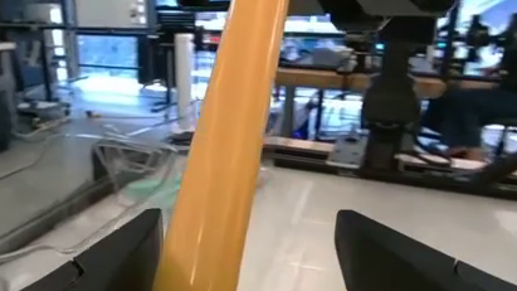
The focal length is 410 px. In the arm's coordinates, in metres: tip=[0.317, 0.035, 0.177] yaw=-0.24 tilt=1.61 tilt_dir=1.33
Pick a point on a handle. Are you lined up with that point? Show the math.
Handle: pixel (216, 166)
Where the gripper would land if lowered straight down: (252, 228)
Error right in the picture ≈ -0.010 m
Error up in the picture ≈ -0.018 m (measured in the arm's xy plane; from this camera angle, the point appears above the landing spot)
Picture right, in the arm's axes = (cos(yaw), sin(yaw)) = (cos(-0.24), sin(-0.24)) = (0.971, -0.238)
Picture up, in the arm's axes = (-sin(yaw), cos(yaw)) = (0.238, 0.971)
Move = error right × picture right + error up × picture up = -0.010 × (0.971, -0.238) + (-0.018) × (0.238, 0.971) = (-0.014, -0.015) m
Target = tip + move = (0.317, 0.035) + (-0.014, -0.015) = (0.303, 0.020) m
Length of the move = √((-0.014)² + (-0.015)²) = 0.021 m
Lined up (within 0.02 m)? 0.021 ≥ 0.02, so no
